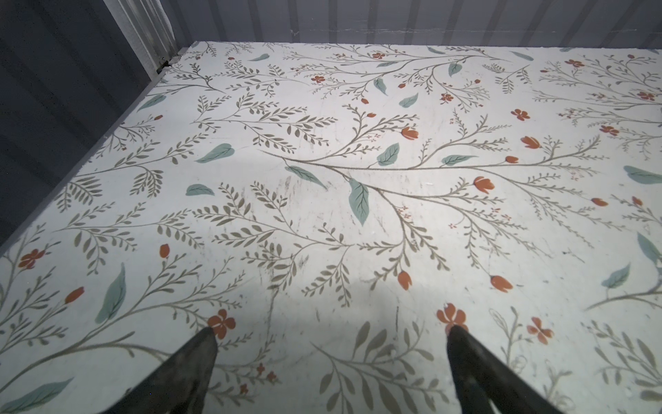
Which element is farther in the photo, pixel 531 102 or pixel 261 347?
pixel 531 102

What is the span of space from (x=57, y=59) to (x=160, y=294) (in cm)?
28.8

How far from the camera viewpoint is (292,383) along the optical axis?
0.114 meters

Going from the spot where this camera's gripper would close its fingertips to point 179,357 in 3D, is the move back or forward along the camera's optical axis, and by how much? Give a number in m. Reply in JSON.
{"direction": "back", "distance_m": 0.019}

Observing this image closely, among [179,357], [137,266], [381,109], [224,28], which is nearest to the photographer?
[179,357]

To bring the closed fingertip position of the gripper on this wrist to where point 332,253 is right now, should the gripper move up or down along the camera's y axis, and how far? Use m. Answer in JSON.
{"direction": "up", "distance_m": 0.023}

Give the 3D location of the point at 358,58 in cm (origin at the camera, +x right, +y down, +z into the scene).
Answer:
(3.5, -17.8, 29.7)

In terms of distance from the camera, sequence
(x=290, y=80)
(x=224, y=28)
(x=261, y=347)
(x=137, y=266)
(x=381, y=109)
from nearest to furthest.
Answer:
(x=261, y=347) < (x=137, y=266) < (x=381, y=109) < (x=290, y=80) < (x=224, y=28)

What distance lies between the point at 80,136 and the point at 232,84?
0.604 ft

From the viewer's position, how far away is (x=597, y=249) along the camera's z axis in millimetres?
150

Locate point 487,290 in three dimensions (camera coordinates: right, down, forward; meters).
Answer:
(0.092, 0.046, 0.137)

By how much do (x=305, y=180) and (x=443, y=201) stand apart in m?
0.106

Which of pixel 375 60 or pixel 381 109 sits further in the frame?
pixel 375 60

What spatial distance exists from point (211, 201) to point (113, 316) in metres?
0.083

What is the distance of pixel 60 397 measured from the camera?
112mm

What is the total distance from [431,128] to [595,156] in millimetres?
135

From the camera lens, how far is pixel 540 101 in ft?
0.792

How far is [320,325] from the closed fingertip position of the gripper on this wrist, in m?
0.036

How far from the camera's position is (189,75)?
277 mm

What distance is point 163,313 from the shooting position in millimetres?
132

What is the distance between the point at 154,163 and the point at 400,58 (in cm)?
29.4

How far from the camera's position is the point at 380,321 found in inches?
5.07

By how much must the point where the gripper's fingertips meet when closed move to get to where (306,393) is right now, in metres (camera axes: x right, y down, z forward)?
(-0.011, 0.033, 0.018)

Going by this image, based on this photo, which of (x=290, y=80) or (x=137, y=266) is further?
(x=290, y=80)

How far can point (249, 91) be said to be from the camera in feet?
0.846

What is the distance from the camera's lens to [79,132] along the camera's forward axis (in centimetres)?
26.6

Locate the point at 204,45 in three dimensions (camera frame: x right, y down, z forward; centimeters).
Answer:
(-17.5, -20.9, 32.1)
